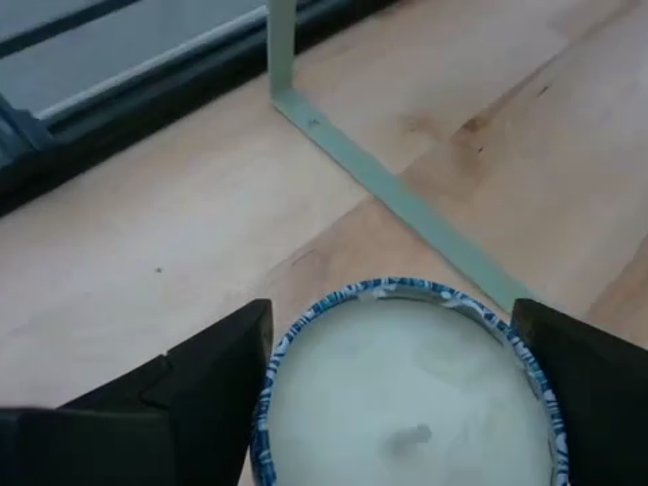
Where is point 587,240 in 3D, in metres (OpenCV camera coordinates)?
(0.141, -0.001, 0.222)

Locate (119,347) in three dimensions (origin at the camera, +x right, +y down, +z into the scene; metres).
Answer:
(-0.086, 0.044, 0.190)

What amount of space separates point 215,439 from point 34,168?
192 millimetres

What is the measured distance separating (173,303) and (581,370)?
0.168 meters

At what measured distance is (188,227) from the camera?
0.217 m

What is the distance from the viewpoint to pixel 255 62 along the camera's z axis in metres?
0.260

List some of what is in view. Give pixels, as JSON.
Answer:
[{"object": "blue-rimmed white tealight cup", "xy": [402, 392]}]

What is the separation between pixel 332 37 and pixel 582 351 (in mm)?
275

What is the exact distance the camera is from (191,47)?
9.92 inches

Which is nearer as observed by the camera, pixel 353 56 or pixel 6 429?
pixel 6 429

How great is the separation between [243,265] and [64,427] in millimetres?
167

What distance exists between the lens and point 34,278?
203 millimetres

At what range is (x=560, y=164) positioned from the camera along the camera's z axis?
24.7cm

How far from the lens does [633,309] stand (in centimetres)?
20.2

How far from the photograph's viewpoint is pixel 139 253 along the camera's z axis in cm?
21.1

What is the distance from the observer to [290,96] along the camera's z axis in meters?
0.253

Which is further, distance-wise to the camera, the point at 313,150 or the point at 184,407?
the point at 313,150

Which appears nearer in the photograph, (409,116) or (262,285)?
(262,285)
